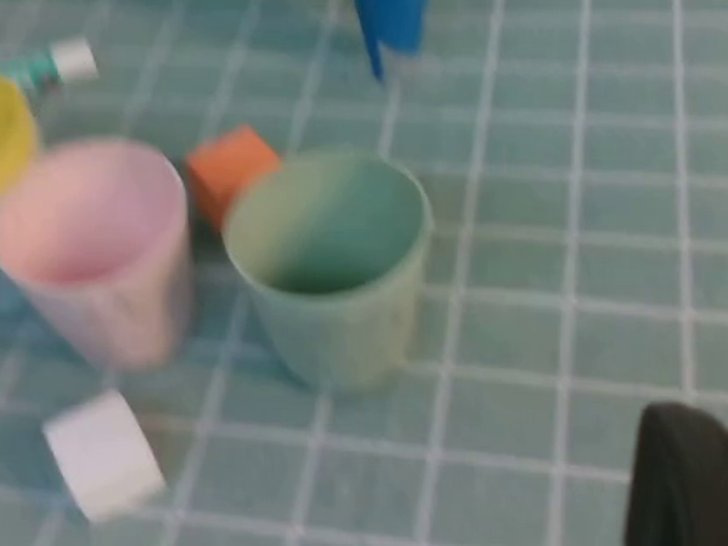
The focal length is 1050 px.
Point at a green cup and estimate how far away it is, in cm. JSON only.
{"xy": [327, 241], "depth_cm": 43.8}
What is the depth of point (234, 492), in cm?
41.0
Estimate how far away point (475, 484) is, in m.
0.402
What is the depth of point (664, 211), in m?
0.475
